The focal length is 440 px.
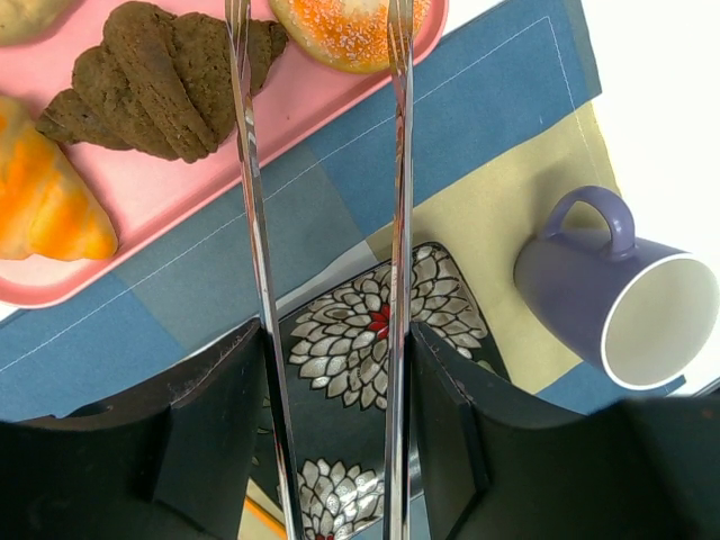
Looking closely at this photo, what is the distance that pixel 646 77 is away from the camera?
294mm

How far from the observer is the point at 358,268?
0.29 m

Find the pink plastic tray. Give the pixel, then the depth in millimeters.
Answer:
[180, 196], 250 millimeters

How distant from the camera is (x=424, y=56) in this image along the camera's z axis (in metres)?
0.25

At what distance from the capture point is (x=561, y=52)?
27.4 centimetres

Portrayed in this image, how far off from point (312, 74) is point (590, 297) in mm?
198

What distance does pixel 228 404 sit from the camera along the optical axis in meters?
0.10

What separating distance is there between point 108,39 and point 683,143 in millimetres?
373

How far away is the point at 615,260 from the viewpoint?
0.24m

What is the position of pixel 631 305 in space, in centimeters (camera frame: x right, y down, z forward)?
(18.0, 1.8, 28.3)

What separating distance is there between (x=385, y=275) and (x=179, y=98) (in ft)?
0.50

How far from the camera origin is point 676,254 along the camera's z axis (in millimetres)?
223

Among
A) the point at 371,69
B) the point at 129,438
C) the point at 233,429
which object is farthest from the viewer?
the point at 371,69

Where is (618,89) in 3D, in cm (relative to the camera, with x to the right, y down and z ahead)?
(17.6, -12.6, 29.2)

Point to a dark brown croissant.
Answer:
(158,73)

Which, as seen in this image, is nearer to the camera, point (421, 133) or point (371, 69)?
point (371, 69)

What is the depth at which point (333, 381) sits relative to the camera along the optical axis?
313 millimetres

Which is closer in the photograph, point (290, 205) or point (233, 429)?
point (233, 429)

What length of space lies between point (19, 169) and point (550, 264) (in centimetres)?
29.4

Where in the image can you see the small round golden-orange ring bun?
(343,27)
